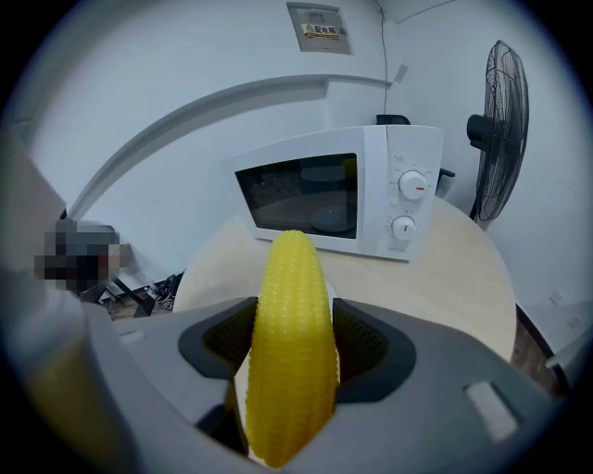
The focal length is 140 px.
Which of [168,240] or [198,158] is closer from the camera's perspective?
[198,158]

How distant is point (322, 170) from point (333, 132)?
0.208 feet

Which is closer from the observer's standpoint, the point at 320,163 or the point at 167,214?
the point at 320,163

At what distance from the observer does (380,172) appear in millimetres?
169

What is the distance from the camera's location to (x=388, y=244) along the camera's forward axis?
24.2 cm

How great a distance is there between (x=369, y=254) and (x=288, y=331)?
267mm

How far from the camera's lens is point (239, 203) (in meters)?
0.368

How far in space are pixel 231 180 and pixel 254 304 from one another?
0.337 metres

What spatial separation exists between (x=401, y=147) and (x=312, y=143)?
13.1 centimetres

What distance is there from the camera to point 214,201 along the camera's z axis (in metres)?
1.119

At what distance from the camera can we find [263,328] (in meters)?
0.067

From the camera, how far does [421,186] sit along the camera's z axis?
153 mm

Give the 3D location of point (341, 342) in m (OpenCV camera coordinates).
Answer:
(0.026, 0.065, 0.068)

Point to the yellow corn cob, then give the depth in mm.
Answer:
(292, 343), 60 mm

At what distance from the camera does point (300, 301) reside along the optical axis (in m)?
0.075

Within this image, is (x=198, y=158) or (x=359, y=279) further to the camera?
(x=198, y=158)

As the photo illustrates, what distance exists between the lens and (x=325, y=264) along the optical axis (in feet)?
1.017

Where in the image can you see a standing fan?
(500, 112)

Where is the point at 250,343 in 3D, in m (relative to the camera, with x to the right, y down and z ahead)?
(-0.029, 0.070, 0.072)
